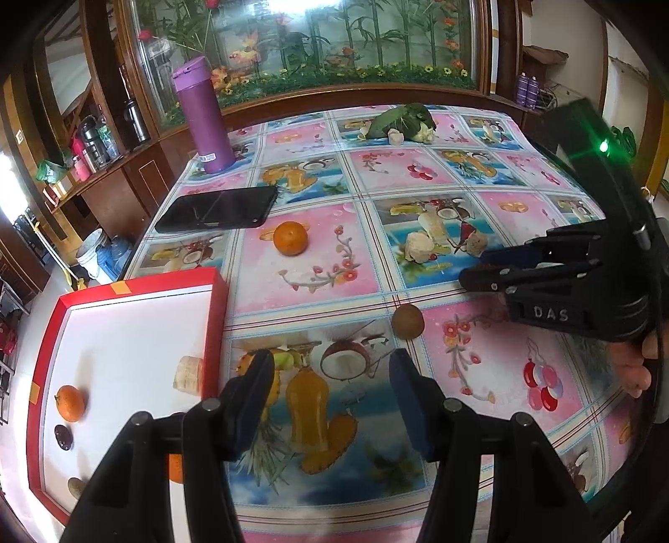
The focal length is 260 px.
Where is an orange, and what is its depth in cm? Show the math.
Location: (290, 238)
Endpoints: (287, 221), (293, 256)
Size in the image = √((293 - 287)² + (256 - 221)²) = 36 px
Physical size ≈ 3.3 cm
Distance from the camera = focal length × physical size / size in the image = 260 × 3.3 / 36 = 23.8 cm
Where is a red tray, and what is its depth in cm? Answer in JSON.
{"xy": [218, 317], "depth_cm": 18.9}
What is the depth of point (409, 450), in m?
0.129
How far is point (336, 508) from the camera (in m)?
0.111
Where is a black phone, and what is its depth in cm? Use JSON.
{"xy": [218, 208], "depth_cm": 29.0}
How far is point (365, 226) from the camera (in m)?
0.255
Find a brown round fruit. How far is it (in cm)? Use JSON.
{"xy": [407, 320], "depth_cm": 16.4}
